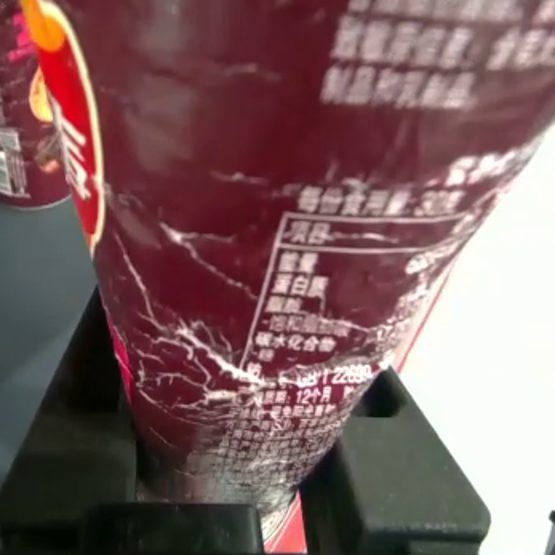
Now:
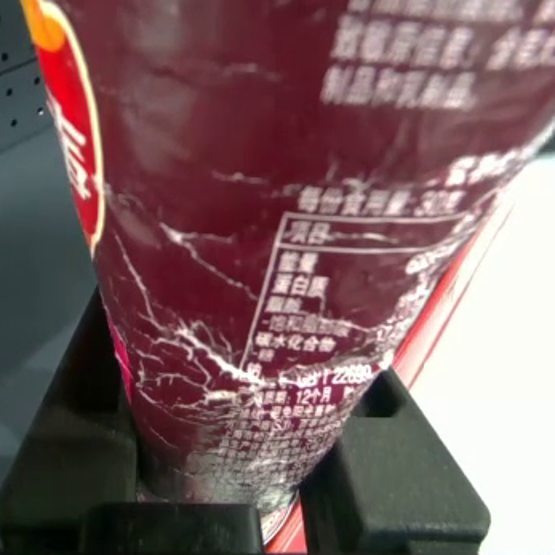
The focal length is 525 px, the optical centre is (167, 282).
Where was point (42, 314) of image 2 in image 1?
[23, 331]
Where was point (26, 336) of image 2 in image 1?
[8, 354]
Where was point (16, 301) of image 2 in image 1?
out of view
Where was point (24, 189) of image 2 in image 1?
[3, 208]
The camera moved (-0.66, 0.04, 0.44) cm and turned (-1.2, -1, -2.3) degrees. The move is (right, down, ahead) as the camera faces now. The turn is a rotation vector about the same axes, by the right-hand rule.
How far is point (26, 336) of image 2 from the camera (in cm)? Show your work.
In image 1: (8, 354)
Lens distortion: small
Without the rotation = (8, 354) rotated by (1.2, 1, 2.3) degrees = (16, 336)
Disparity in x = 16 − 26 = -10 px
Pixels from centre = 16 − 167 = -151 px
Depth = (focal length × move right − pixels from centre × move ahead) ÷ disparity = (525 × (-0.66) − (-151) × 0.44) ÷ (-10) = (-346.5 − (-66.44)) ÷ (-10) = -280.06 ÷ (-10) = 28.0 cm
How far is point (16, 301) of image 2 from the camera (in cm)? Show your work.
In image 1: out of view, so can't triangulate
Depth by eye ≈ 29.5 cm
